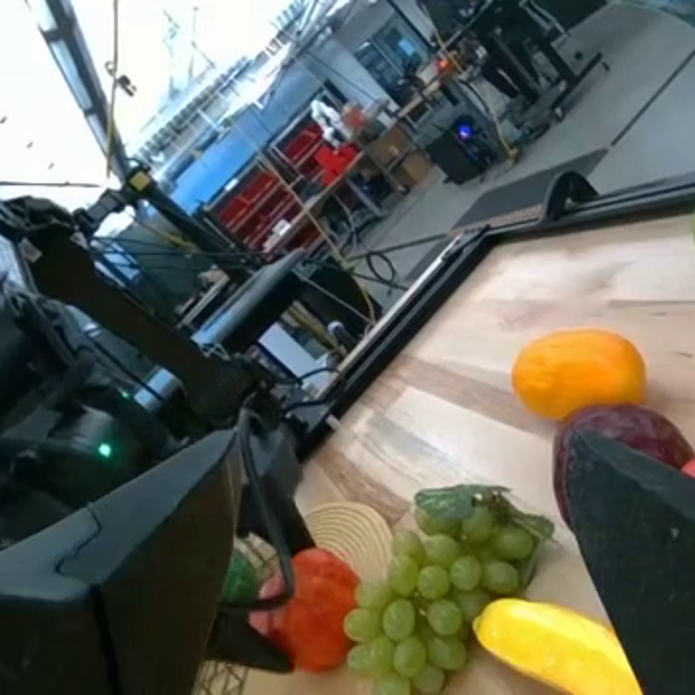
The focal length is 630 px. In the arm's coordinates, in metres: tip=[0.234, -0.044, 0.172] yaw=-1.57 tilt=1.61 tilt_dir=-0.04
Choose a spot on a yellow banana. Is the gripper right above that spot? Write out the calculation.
Yellow banana: pixel (541, 638)
Where the gripper would land: below the image
Gap right in the image ≈ -0.049 m
Gap up in the image ≈ 0.118 m
Image right, in the arm's axes = (cos(yaw), sin(yaw)) = (cos(-1.57), sin(-1.57)) = (0.001, -1.000)
Image up, in the arm's axes = (-sin(yaw), cos(yaw)) = (1.000, 0.001)
Move = gap right * image right + gap up * image up = -0.049 * (0.001, -1.000) + 0.118 * (1.000, 0.001) = (0.118, 0.049) m
Target = tip + move = (0.234, -0.044) + (0.118, 0.049) = (0.352, 0.005) m
Length of the move = sqrt(0.118^2 + 0.049^2) = 0.128 m
Lined up (within 0.02 m)? 0.128 >= 0.02, so no
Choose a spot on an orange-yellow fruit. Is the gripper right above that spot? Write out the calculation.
Orange-yellow fruit: pixel (580, 369)
Where the gripper would land: below the image
Gap right in the image ≈ 0.042 m
Gap up in the image ≈ 0.252 m
Image right, in the arm's axes = (cos(yaw), sin(yaw)) = (cos(-1.57), sin(-1.57)) = (0.001, -1.000)
Image up, in the arm's axes = (-sin(yaw), cos(yaw)) = (1.000, 0.001)
Move = gap right * image right + gap up * image up = 0.042 * (0.001, -1.000) + 0.252 * (1.000, 0.001) = (0.252, -0.042) m
Target = tip + move = (0.234, -0.044) + (0.252, -0.042) = (0.486, -0.086) m
Length of the move = sqrt(0.252^2 + (-0.042)^2) = 0.255 m
Lined up (within 0.02 m)? 0.255 >= 0.02, so no
